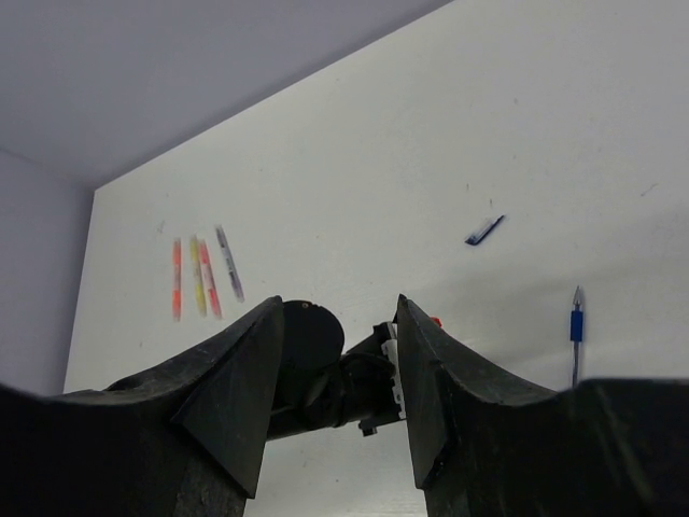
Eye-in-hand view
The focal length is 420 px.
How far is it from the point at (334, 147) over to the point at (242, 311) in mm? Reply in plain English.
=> Just about 280 mm.
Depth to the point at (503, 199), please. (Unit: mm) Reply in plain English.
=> About 478 mm from the camera.
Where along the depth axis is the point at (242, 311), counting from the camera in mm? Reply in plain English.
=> It's 626 mm away.
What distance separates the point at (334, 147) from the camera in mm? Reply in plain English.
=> Maybe 630 mm.
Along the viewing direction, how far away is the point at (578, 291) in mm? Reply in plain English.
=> It's 412 mm away.
